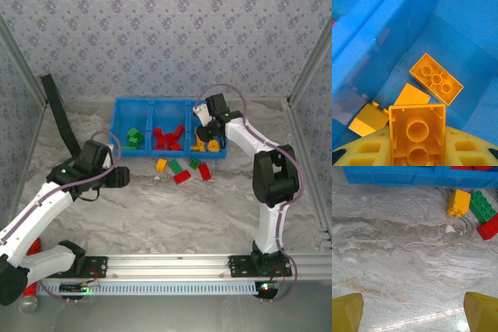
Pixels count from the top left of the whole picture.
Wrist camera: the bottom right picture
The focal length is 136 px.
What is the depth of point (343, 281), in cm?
23.3
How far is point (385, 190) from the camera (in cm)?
26.3
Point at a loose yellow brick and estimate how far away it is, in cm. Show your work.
Location: (458, 202)
Edge pixels: (455, 216), (461, 190)
Span in the image = √((461 − 455)² + (216 − 190)²) = 27 px
Physical span ≈ 5.1 cm
Depth = focal length × physical span ÷ span in the image = 136 × 5.1 ÷ 27 = 25.7 cm
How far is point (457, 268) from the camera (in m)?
0.279
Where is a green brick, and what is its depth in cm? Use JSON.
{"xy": [482, 205], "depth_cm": 28.3}
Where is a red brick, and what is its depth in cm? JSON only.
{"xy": [492, 225], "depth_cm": 28.3}
